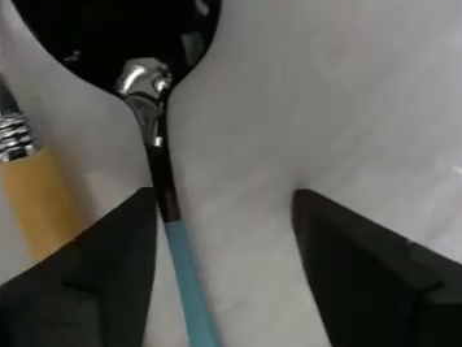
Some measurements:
* **alignment offset from the gripper's centerline to the teal handle:** Left by 0.005 meters, down by 0.050 meters
* **depth reading for the teal handle:** 0.131 meters
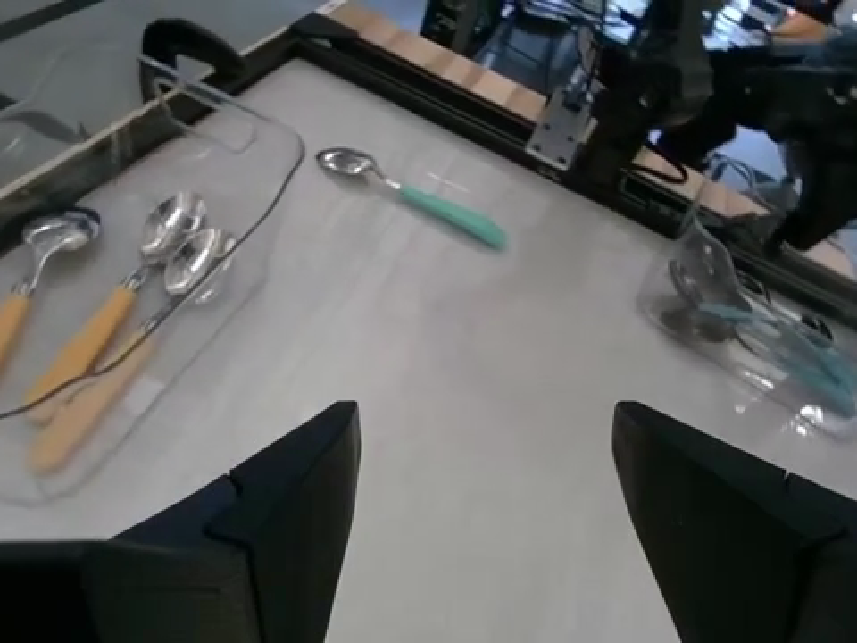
* **alignment offset from the gripper's centerline to the orange handle near (65, 434):** Left by 0.221 meters, down by 0.114 meters
* **depth reading for the orange handle near (65, 434):** 0.326 meters
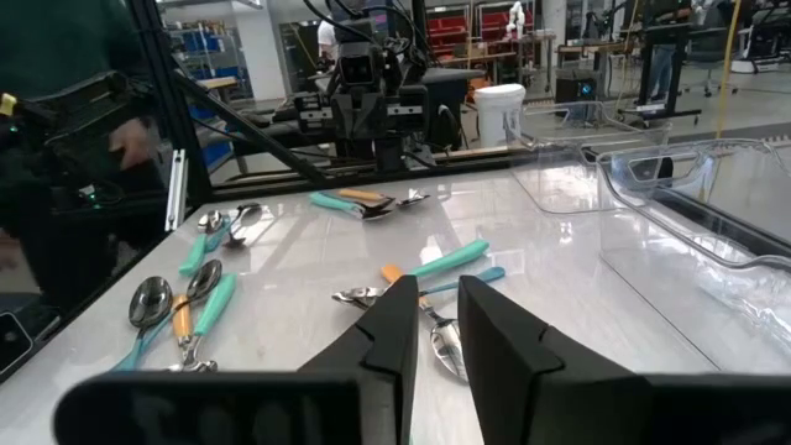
* **alignment offset from the gripper's centerline to the orange handle near (182, 320):** Left by 0.213 meters, down by 0.157 meters
* **depth reading for the orange handle near (182, 320):** 0.369 meters
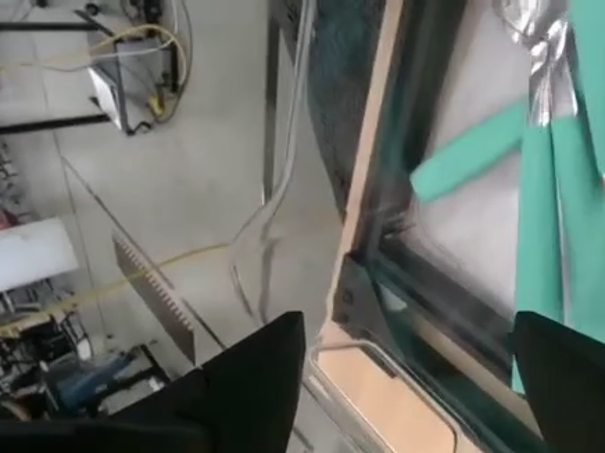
* **alignment offset from the gripper's centerline to the thin teal plastic handle near (601, 47):** Right by 0.069 meters, up by 0.069 meters
* **depth reading for the thin teal plastic handle near (601, 47):** 0.150 meters
